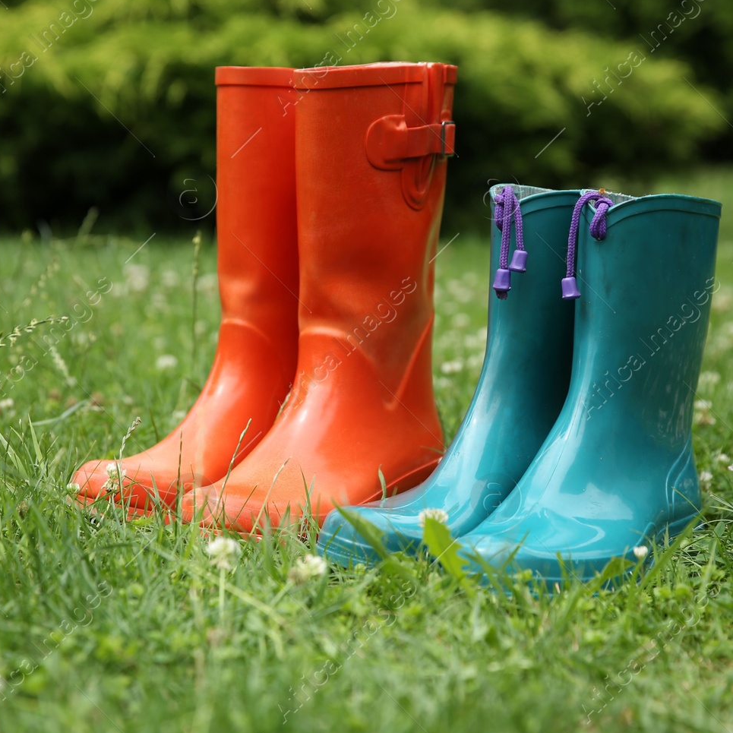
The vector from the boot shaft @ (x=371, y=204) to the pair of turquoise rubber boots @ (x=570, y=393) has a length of 204 mm.
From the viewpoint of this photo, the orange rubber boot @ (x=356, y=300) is 1069 mm away.
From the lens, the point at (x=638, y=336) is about 995 mm away.
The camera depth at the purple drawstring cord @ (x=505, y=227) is 1028 mm.
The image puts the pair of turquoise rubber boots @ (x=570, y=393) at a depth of 1010 mm.
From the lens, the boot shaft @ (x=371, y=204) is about 1049 mm away.
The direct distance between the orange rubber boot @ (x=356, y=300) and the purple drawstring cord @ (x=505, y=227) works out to 127 mm.
